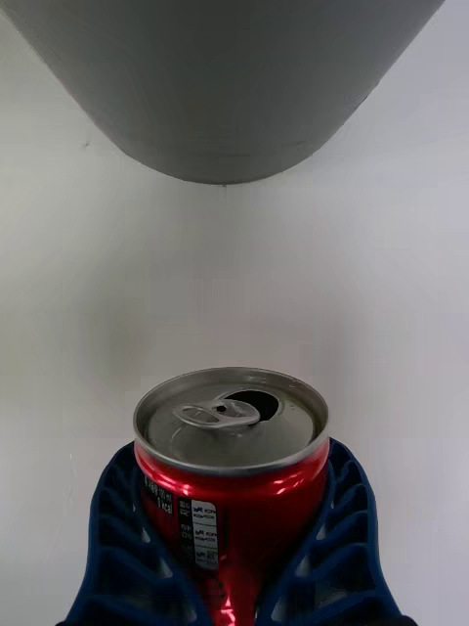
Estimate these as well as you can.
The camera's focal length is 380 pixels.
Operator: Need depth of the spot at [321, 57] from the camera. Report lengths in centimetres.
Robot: 10.3
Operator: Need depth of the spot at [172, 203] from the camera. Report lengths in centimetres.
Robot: 19.2
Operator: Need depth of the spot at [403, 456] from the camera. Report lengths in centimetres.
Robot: 19.1
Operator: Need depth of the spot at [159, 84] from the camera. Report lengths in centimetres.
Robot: 10.9
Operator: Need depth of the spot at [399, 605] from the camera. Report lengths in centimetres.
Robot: 18.7
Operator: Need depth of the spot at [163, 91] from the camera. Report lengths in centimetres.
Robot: 11.2
